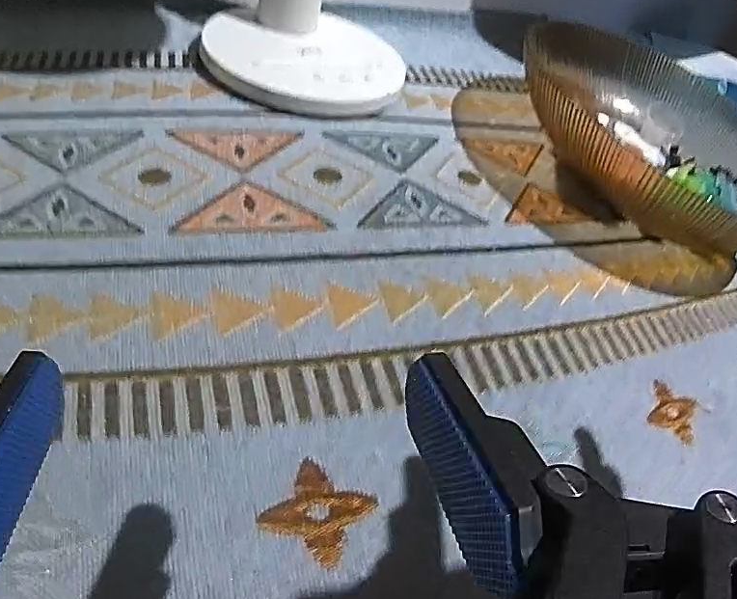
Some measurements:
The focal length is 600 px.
- Between the spot at pixel column 106, row 528 and the spot at pixel column 723, row 38, which is nearer the lens? Use a full sentence.
- In the comparison between the spot at pixel column 723, row 38 and the spot at pixel column 106, row 528, the closer to the camera is the spot at pixel column 106, row 528.
- Determine whether the spot at pixel column 711, row 113 is positioned at a distance of less than 9.6 inches from the camera. Return a boolean.
- false
- Estimate how far from the lens the spot at pixel column 376, row 375 is. Use a full sentence.
- The z-distance from the camera to the spot at pixel column 376, row 375 is 9.9 inches.
